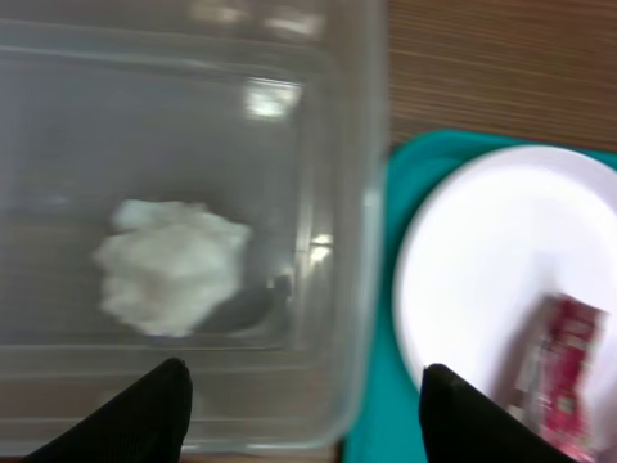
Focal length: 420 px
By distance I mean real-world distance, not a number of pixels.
Q: Now find how far the spot at 232,82 is from the spot at 472,336.
A: That's roughly 215 mm.
Q: Please compute the straight-line distance between the spot at 226,441 and the spot at 428,46.
A: roughly 275 mm
Q: Using depth, how far is the spot at 203,187 from the spot at 277,199?
A: 44 mm
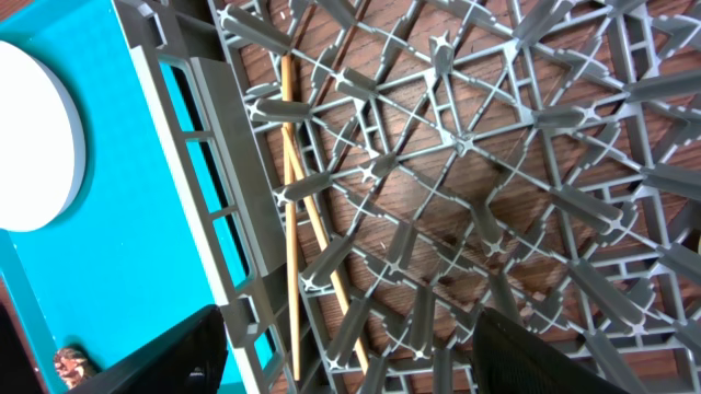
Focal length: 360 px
Q: Now find how far the spot at 78,122 is from the spot at 295,19.
A: That's roughly 233 mm.
Q: Please compute the straight-line distance between the spot at 340,119 and the spot at 383,205.
A: roughly 75 mm
Q: Using depth, how far is the spot at 220,297 from the spot at 150,77?
A: 124 mm
